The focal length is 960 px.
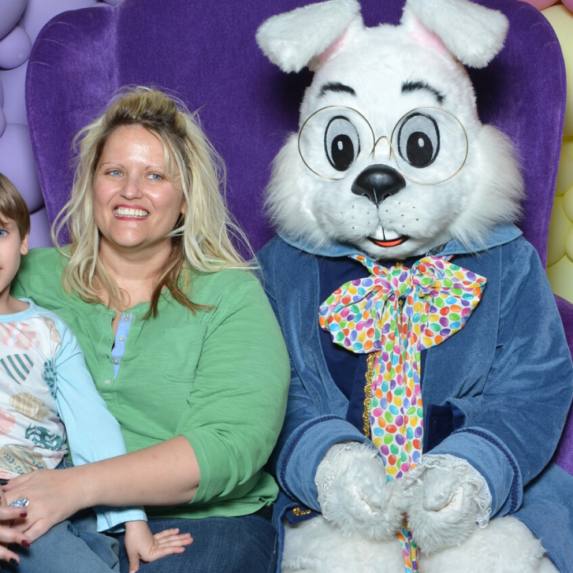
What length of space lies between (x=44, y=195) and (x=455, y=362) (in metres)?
0.89

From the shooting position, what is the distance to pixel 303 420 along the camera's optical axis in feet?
5.37

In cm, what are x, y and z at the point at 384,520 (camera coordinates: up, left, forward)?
(-36, -15, 147)

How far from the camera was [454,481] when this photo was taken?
1.44 meters

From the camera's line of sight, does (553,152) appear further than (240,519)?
Yes

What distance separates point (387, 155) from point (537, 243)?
47 cm

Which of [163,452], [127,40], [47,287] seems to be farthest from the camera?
[127,40]

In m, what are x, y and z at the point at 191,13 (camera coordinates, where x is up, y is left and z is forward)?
(0.56, 0.19, 2.00)

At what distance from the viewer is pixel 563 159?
7.80 feet

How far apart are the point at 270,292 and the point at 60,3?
3.84ft

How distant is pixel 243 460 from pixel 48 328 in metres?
0.38

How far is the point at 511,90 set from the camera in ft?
6.37

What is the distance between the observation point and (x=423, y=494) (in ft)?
4.73

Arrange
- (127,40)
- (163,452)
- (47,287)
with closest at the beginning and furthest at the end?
1. (163,452)
2. (47,287)
3. (127,40)

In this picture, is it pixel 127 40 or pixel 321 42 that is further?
pixel 127 40

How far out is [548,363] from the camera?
5.27 ft

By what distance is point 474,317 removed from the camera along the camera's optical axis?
5.47 feet

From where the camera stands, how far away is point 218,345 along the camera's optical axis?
154 centimetres

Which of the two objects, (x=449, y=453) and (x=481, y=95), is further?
(x=481, y=95)

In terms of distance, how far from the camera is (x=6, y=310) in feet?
5.01

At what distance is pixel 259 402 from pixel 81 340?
0.34 m

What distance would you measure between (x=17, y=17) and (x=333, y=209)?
1139mm

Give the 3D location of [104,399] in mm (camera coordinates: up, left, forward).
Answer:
(-188, 303, 1589)
